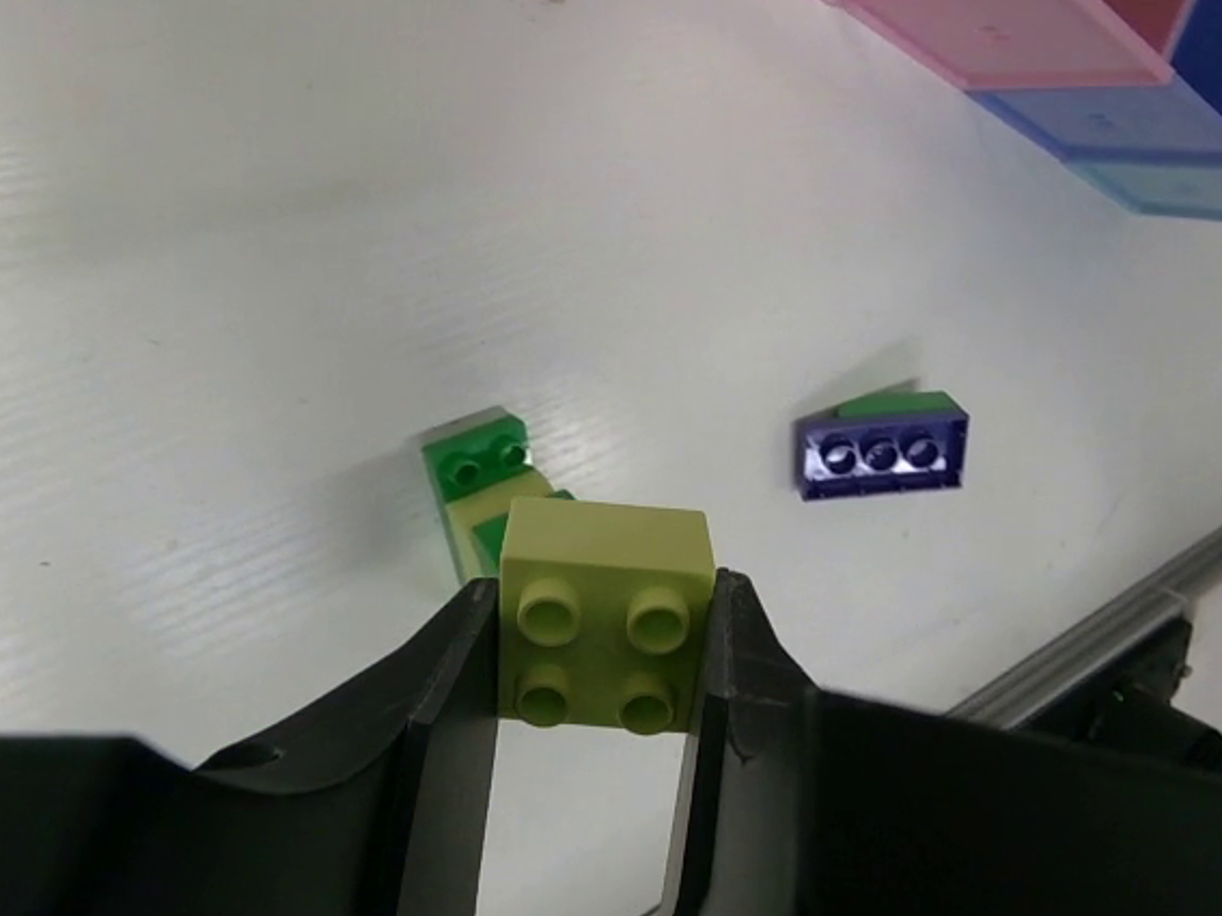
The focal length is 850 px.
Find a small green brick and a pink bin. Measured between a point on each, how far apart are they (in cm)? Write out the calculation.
Small green brick: at (485, 451), depth ≈ 25.8 cm
Pink bin: at (983, 35), depth ≈ 26.9 cm
Gap in the image plane ≈ 20.7 cm
Depth gap = 26.9 - 25.8 = 1.1 cm
Total distance = sqrt(gap in the image plane^2 + depth gap^2) = sqrt(20.7^2 + 1.1^2) = 20.7 cm
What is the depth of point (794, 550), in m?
0.36
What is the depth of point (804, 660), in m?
0.39
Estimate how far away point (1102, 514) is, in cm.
49.1
